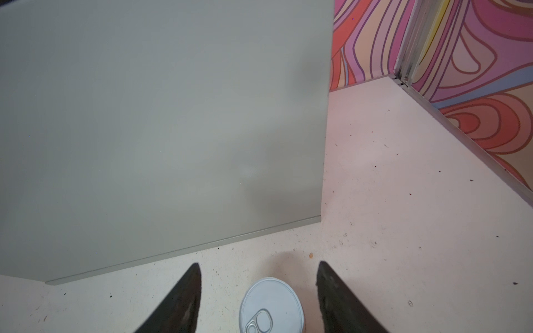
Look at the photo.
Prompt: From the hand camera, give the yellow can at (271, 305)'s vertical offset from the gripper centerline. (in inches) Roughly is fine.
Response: Down 6 inches.

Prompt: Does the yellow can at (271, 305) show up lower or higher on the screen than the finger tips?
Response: Lower.

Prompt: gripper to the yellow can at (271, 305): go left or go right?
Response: Right.

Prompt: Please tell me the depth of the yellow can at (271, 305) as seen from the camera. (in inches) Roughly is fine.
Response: 9 inches.

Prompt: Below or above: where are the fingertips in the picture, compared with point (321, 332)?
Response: Above.

